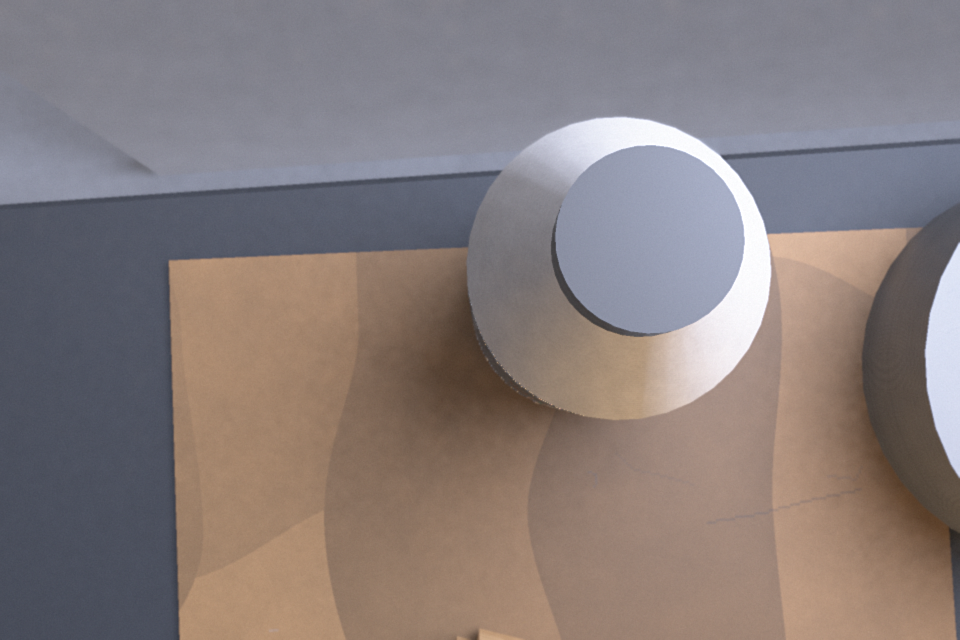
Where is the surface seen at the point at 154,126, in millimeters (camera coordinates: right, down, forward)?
(-282, -168, 1034)

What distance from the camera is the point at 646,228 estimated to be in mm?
189

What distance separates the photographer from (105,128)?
1.029 m

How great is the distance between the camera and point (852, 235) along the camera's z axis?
0.334m

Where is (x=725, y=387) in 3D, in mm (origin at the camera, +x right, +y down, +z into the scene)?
(68, 19, 332)

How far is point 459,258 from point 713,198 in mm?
151

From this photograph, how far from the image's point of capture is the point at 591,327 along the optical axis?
0.679ft

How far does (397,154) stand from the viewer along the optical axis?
4.019ft

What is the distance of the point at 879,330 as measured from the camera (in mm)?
320

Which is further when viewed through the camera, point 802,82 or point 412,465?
point 802,82

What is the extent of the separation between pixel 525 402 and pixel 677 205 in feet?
0.491

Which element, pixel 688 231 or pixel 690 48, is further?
pixel 690 48

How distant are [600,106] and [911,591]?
793 mm

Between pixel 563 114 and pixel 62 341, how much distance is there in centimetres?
80.9

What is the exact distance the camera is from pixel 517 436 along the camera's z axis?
33.1 centimetres

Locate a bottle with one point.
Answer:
(617, 270)

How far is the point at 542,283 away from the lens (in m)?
0.210

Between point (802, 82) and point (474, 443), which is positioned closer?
point (474, 443)
